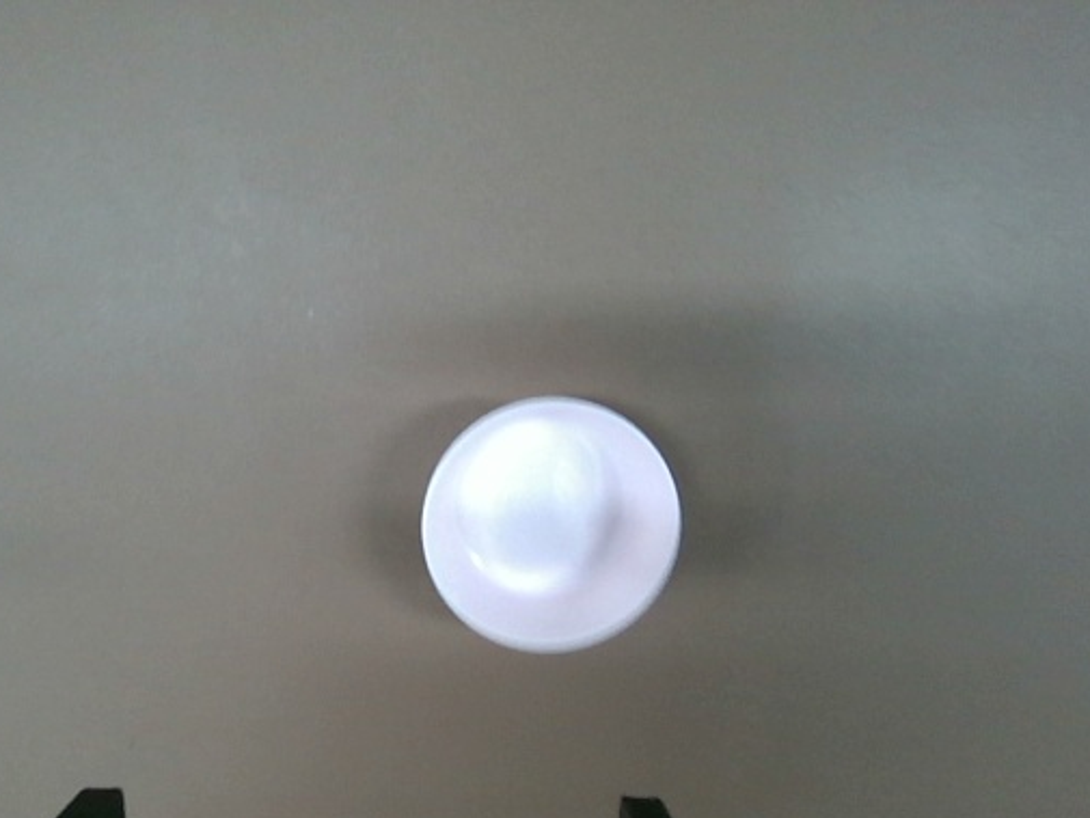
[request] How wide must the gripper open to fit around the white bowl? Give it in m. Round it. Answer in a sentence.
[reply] It measures about 0.12 meters.
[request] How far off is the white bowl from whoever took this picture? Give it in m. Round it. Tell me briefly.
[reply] Depth: 0.42 meters.
